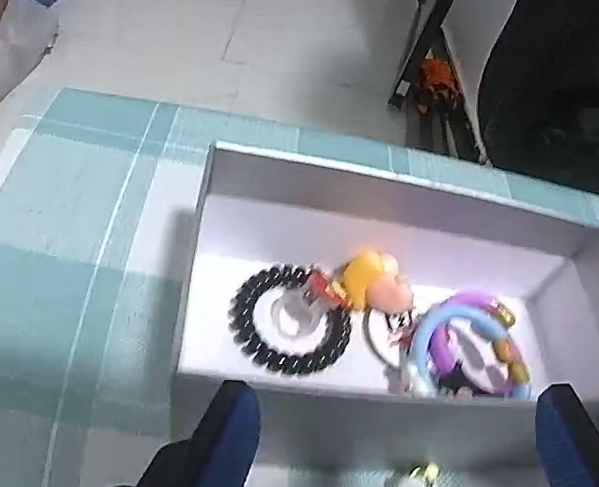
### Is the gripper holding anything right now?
No, nothing between its jaws

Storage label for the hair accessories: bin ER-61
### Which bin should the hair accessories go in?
Bin ER-61

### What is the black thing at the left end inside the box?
A black coiled hair tie

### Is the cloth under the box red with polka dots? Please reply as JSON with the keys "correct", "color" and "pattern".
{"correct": false, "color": "teal and white", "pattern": "plaid"}

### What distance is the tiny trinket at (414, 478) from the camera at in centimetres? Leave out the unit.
18.1

